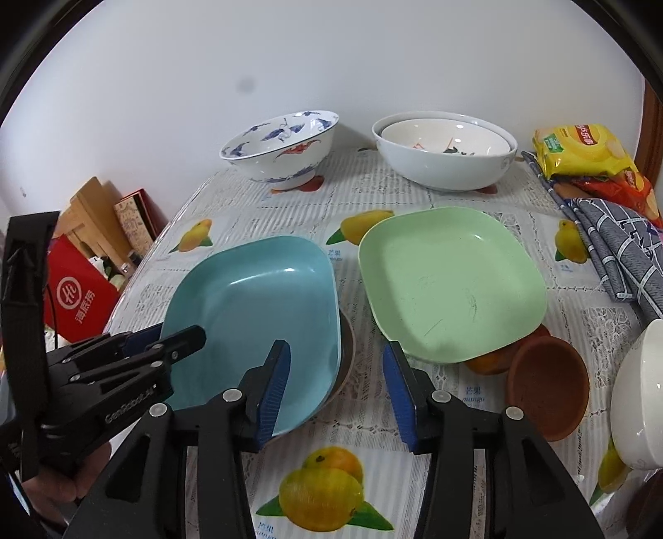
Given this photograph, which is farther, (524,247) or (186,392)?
(524,247)

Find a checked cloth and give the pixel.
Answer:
(618, 253)

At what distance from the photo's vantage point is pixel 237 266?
0.202 meters

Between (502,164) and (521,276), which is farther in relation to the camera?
(502,164)

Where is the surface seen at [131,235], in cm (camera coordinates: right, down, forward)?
(-64.9, -15.0, 60.4)

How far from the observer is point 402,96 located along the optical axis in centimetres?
32.5

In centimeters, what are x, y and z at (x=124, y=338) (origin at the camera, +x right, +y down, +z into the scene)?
(-16.1, 4.2, 14.1)

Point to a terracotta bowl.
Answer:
[547,390]

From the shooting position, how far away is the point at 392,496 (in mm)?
114

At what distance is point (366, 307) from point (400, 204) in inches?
5.63

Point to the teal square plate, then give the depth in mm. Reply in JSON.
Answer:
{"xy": [257, 315], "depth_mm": 186}

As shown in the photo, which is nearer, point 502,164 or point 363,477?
point 363,477

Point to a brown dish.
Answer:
(347,353)

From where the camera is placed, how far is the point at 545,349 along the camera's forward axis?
127mm

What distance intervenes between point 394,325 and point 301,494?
141 millimetres

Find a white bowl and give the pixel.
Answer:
[638, 394]

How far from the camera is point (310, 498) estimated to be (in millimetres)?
119

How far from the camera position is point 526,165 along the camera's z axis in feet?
1.027

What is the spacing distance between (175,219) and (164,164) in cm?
25.2

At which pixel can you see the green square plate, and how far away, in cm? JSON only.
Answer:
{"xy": [448, 290], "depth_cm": 19.9}

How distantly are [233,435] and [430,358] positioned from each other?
14.4 centimetres

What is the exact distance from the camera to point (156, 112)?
0.368 meters

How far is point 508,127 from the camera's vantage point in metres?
0.308
